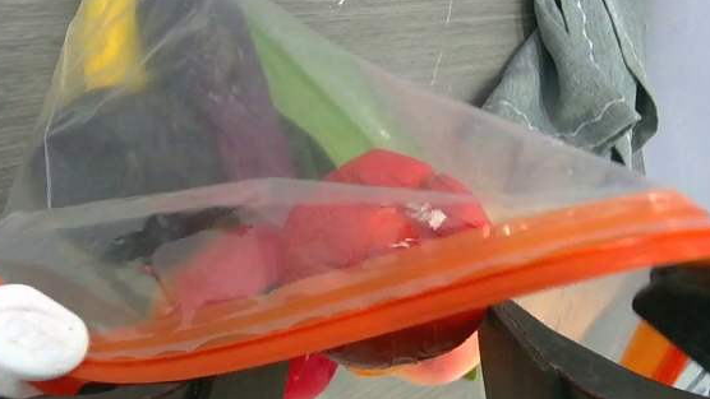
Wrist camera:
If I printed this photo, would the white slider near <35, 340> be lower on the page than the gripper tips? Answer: yes
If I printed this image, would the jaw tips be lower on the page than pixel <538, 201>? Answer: yes
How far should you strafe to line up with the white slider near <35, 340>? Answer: left 0.048 meters
